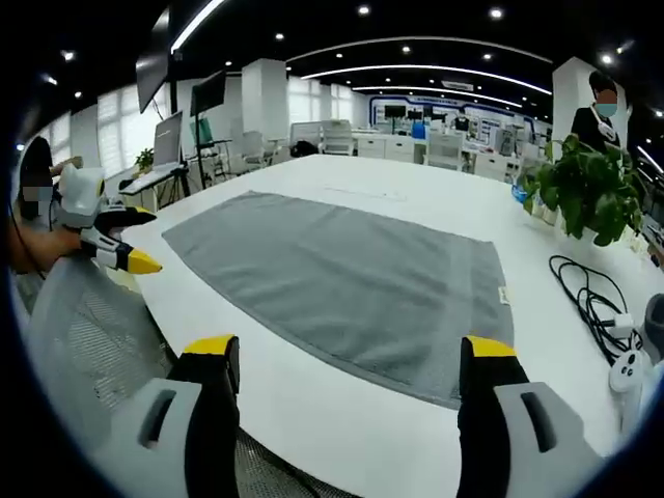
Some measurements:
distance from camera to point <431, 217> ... 47.5 cm
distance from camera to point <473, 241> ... 38.2 cm
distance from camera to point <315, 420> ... 14.0 cm
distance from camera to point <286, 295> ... 27.6 cm
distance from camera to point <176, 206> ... 61.5 cm
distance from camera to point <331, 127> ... 293.5 cm
